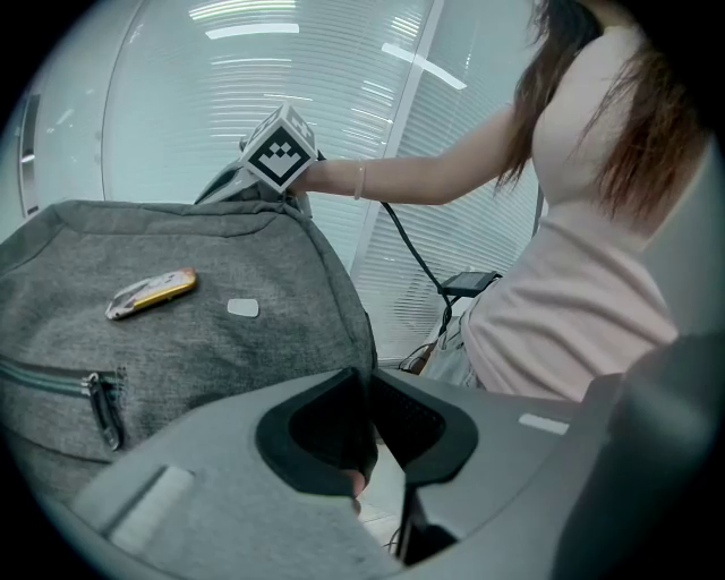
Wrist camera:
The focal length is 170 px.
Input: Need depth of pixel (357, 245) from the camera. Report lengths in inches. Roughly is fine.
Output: 22 inches
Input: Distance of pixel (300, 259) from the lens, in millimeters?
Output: 150 millimeters
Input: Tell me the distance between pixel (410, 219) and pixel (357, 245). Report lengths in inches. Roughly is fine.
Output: 8 inches
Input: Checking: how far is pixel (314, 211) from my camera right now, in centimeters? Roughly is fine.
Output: 49 centimeters
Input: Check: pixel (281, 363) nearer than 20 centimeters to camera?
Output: Yes
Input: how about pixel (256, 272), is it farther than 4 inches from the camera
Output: Yes
